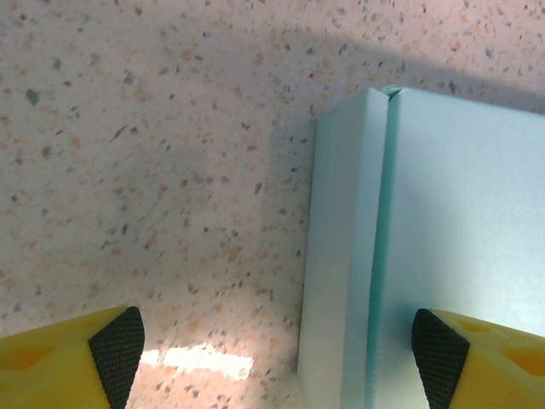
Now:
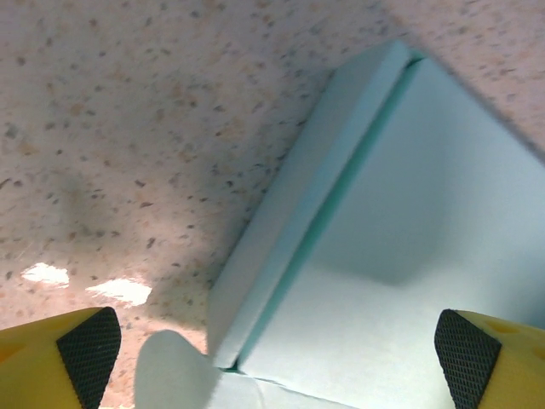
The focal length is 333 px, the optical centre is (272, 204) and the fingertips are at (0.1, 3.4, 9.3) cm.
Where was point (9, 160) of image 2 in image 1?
[127, 107]
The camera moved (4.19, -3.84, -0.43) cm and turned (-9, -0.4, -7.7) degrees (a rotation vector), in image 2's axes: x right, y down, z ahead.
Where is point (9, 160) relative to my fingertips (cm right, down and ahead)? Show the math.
In image 1: (127, 107)
Lens distortion: small
With the camera's turn undone = (127, 107) rotated by (9, 0.4, 7.7) degrees = (139, 27)
Parallax in y = 27 - 160 = -133 px
Pixels from centre = 27 - 204 = -177 px
Depth = (focal length * move down - pixels from centre * move ahead) / parallax = (333 * (-3.84) - (-177) * (-0.43)) / (-133) = (-1278.72 - 76.11) / (-133) = -1354.83 / (-133) = 10.2 cm
Right of the camera ≈ -8.2 cm
Down from the camera ≈ -1.4 cm
From the fingertips = (right, down, depth) - fingertips = (-8.2, -1.4, 10.2) - (0.1, 3.4, 9.3) = (-8.3, -4.8, 0.9) cm
If I closed now, would that point be between the fingertips? no
